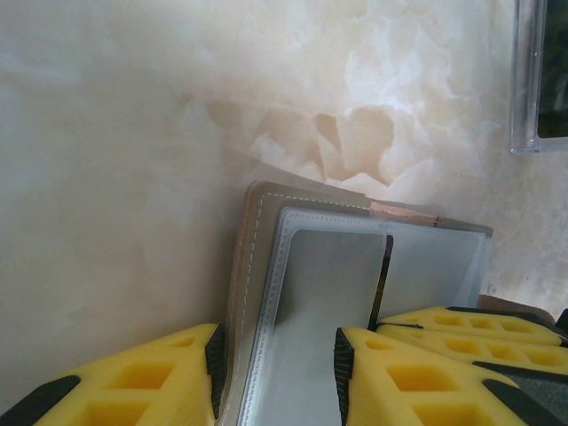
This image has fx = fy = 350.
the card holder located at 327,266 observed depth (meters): 0.109
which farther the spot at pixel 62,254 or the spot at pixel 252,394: spot at pixel 252,394
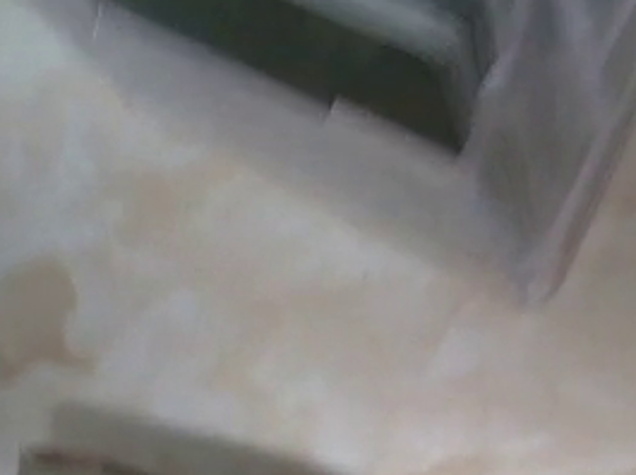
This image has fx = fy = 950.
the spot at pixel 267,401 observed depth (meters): 0.194
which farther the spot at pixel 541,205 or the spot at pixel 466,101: spot at pixel 541,205
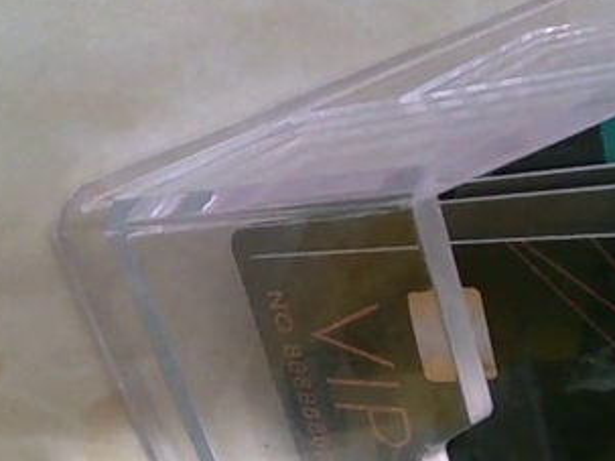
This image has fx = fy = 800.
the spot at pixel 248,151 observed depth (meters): 0.104
